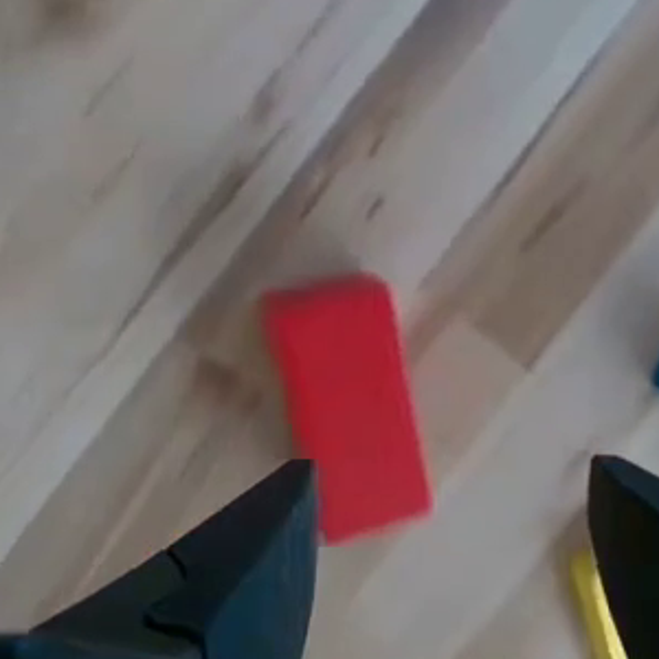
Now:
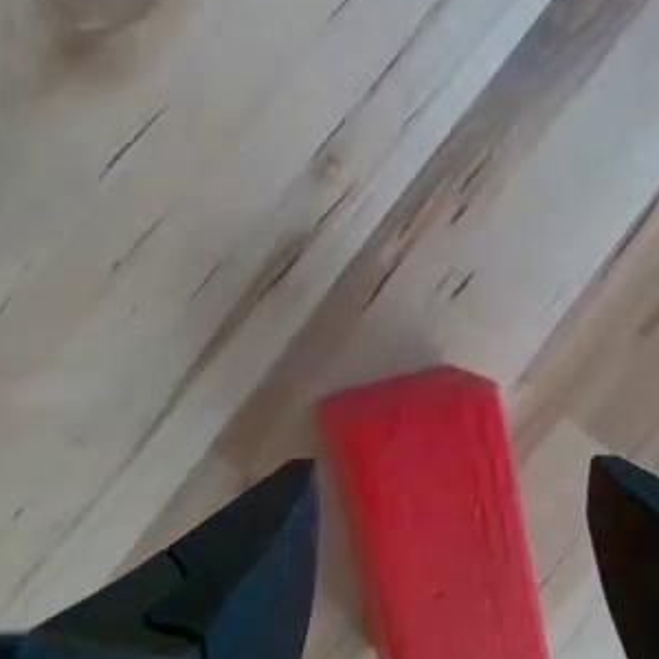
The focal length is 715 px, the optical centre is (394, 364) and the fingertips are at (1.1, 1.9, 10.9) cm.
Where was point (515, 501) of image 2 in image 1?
[407, 376]
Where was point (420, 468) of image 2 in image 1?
[339, 355]
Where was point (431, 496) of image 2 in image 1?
[346, 376]
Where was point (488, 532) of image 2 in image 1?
[386, 398]
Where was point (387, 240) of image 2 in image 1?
[316, 168]
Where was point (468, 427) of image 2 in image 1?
[380, 325]
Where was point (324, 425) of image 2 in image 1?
[264, 319]
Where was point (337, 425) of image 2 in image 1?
[274, 320]
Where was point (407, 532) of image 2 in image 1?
[325, 398]
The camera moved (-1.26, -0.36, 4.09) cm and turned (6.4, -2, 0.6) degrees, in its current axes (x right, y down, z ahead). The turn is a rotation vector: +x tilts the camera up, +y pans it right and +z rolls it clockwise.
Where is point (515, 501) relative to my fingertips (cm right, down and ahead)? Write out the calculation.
Same point in image 1: (407, 376)
Lens distortion: small
Without the rotation = (407, 376) rotated by (-6.4, 2, -0.6) degrees = (433, 456)
Shift in x = 433 − 515 = -82 px
Pixels from centre = 433 − 394 = 39 px
Depth = (focal length × move right − pixels from centre × move ahead) ÷ shift = (715 × (-1.26) − 39 × 4.09) ÷ (-82) = (-900.9 − 159.51) ÷ (-82) = -1060.41 ÷ (-82) = 12.9 cm
Right of the camera = (x − centre x) × depth ÷ focal length = (515 − 394) × 12.9 ÷ 715 = 2.2 cm
Down from the camera = (y − centre y) × depth ÷ focal length = (501 − 364) × 12.9 ÷ 715 = 2.5 cm
Offset = (right, down, depth) − fingertips = (2.2, 2.5, 12.9) − (1.1, 1.9, 10.9) = (1.1, 0.6, 2.0) cm
Between the fingers? no
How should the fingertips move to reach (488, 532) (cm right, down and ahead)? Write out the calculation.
Same point in image 1: (386, 398)
Lens distortion: small
Without the rotation = (386, 398) rotated by (-6.4, 2, -0.6) degrees = (412, 479)
Shift in x = 412 − 488 = -76 px
Pixels from centre = 412 − 394 = 18 px
Depth = (focal length × move right − pixels from centre × move ahead) ÷ shift = (715 × (-1.26) − 18 × 4.09) ÷ (-76) = (-900.9 − 73.62) ÷ (-76) = -974.52 ÷ (-76) = 12.8 cm
Right of the camera = (x − centre x) × depth ÷ focal length = (488 − 394) × 12.8 ÷ 715 = 1.7 cm
Down from the camera = (y − centre y) × depth ÷ focal length = (532 − 364) × 12.8 ÷ 715 = 3.0 cm
Offset = (right, down, depth) − fingertips = (1.7, 3.0, 12.8) − (1.1, 1.9, 10.9) = (0.6, 1.1, 1.9) cm
Between the fingers? maybe
